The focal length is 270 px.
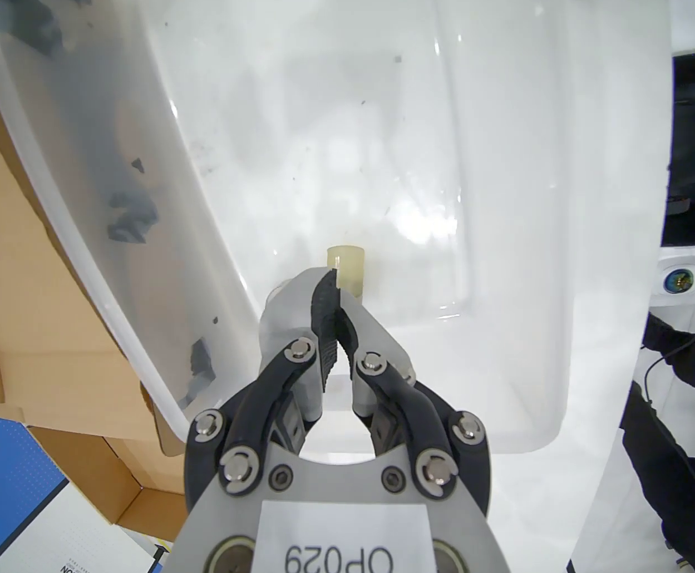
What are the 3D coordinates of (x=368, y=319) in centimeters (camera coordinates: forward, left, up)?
(11.3, -0.9, -1.4)

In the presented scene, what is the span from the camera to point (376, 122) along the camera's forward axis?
0.521 feet

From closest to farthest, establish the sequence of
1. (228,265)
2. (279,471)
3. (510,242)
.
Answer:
1. (279,471)
2. (510,242)
3. (228,265)

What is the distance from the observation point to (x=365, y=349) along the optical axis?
98mm

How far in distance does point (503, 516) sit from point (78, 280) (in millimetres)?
423

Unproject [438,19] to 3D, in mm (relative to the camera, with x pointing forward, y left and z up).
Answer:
(136, -49, 143)

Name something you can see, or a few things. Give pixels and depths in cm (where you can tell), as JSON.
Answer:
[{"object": "clear bin", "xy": [489, 271]}, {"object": "cream plug", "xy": [348, 266], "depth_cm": 17.5}]

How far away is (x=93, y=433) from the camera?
23.6 centimetres

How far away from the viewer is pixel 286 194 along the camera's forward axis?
0.182m

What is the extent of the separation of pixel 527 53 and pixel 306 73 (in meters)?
0.121

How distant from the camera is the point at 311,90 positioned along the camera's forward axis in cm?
15.7

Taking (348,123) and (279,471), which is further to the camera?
(348,123)

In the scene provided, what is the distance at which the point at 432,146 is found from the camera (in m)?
0.160

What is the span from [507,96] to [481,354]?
16.9 centimetres

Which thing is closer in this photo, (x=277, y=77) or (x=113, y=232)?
(x=113, y=232)

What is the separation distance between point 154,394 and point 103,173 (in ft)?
0.415

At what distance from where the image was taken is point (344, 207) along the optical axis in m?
0.180

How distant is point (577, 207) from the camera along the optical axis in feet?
0.524
